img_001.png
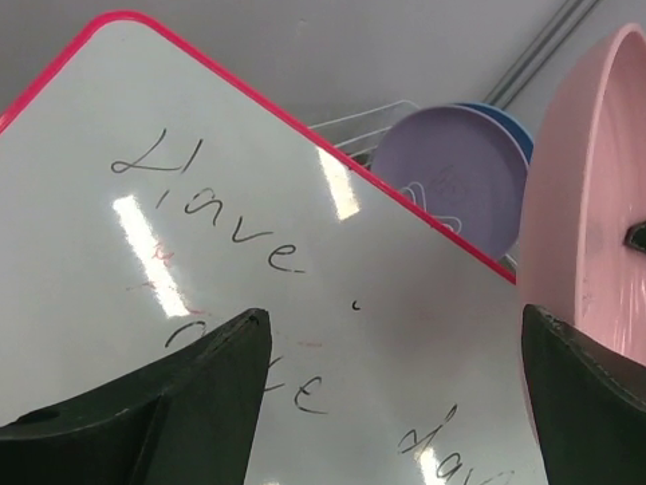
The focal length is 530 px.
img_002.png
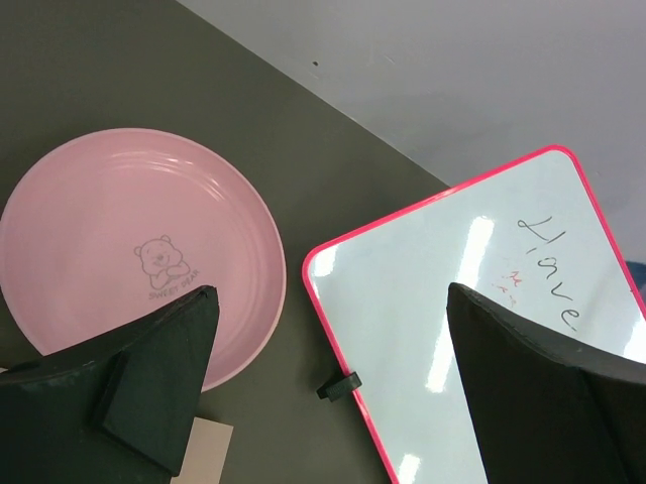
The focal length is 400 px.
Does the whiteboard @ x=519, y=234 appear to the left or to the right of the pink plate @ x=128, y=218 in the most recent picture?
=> right
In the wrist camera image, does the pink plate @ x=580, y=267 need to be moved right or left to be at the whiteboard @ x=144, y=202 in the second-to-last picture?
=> left
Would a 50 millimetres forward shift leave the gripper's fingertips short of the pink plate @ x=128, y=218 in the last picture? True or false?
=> true
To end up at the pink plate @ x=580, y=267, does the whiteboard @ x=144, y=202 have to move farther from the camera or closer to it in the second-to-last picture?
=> closer
